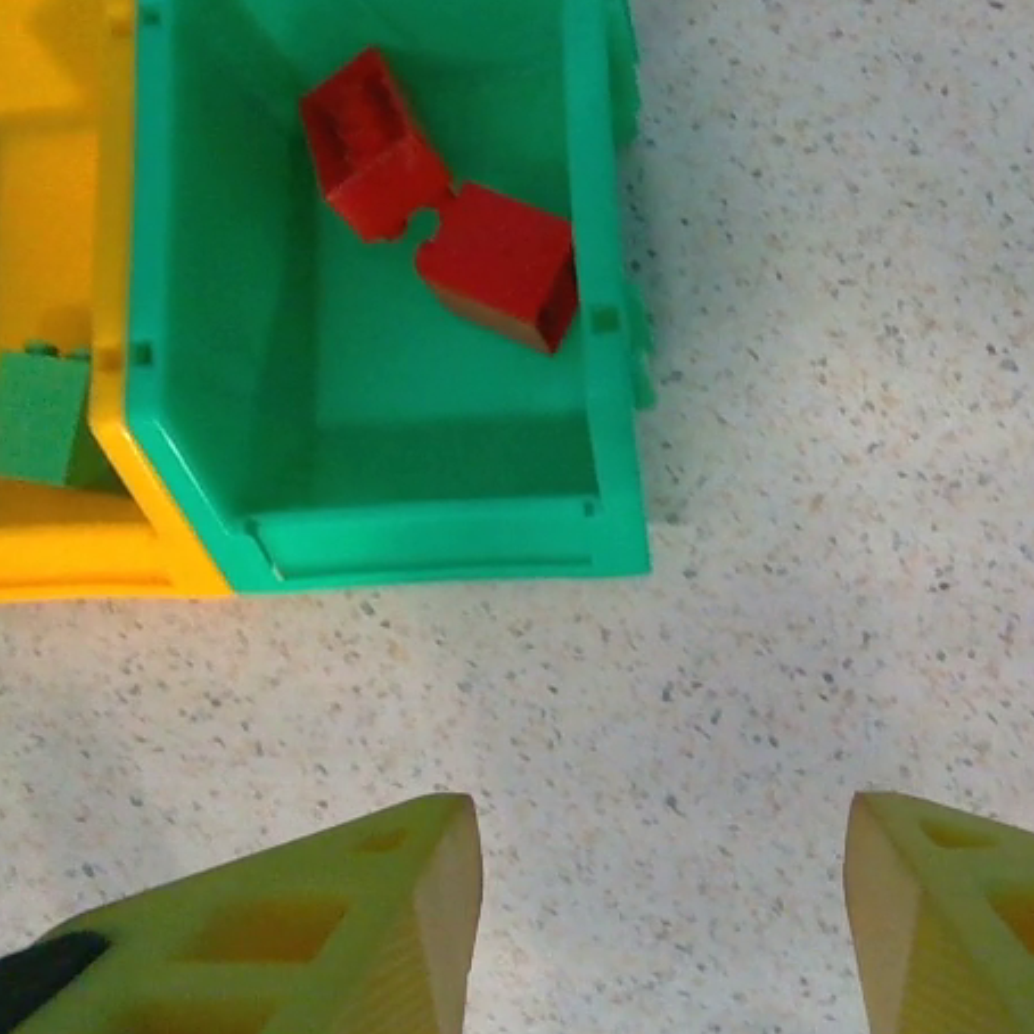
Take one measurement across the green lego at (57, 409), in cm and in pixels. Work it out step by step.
Physical span: about 3.9 cm
Opposite edges: (46, 484), (66, 356)
Span in pixels = sqrt((66 - 46)^2 + (484 - 356)^2) = 130 px
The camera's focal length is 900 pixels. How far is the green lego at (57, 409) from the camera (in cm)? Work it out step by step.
Depth = focal length * physical span / span in pixels = 900 * 3.9 / 130 = 27.0 cm
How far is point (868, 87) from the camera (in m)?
0.282
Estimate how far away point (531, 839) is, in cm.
26.8
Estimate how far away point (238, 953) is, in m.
0.071
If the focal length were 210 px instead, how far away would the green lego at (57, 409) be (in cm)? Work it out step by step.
Depth = focal length * physical span / span in pixels = 210 * 3.9 / 130 = 6.3 cm
